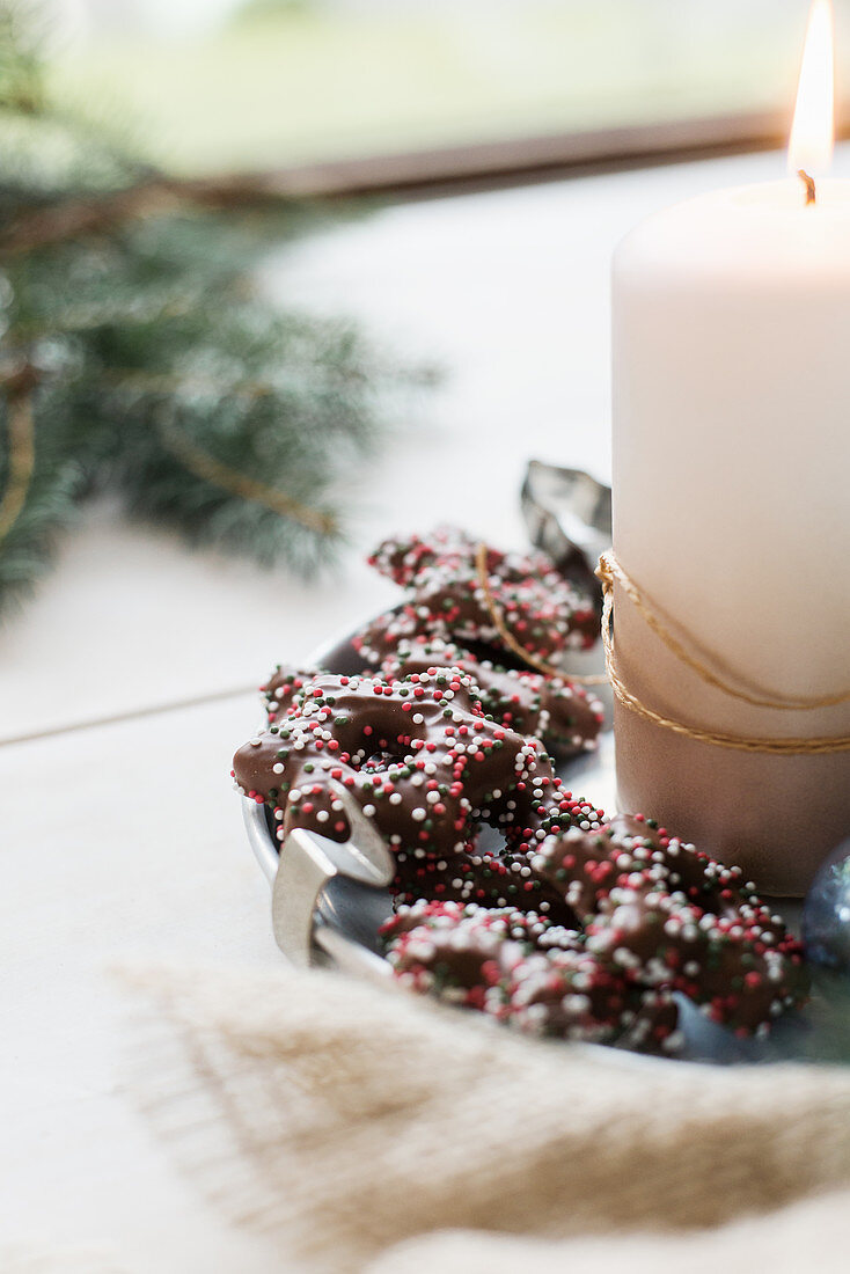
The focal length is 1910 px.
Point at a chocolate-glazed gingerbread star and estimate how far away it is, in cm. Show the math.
Position in the image: (389, 761)
Endpoints: (236, 753), (549, 768)
Size in pixels = √((549 - 236)² + (768 - 753)²) = 313 px
Actual size ≈ 7.0 cm
Distance from the camera = focal length × actual size / size in pixels = 1910 × 7.0 / 313 = 42.7 cm
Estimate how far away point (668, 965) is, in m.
0.38
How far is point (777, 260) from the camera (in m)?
0.39
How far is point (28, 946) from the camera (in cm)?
46.0
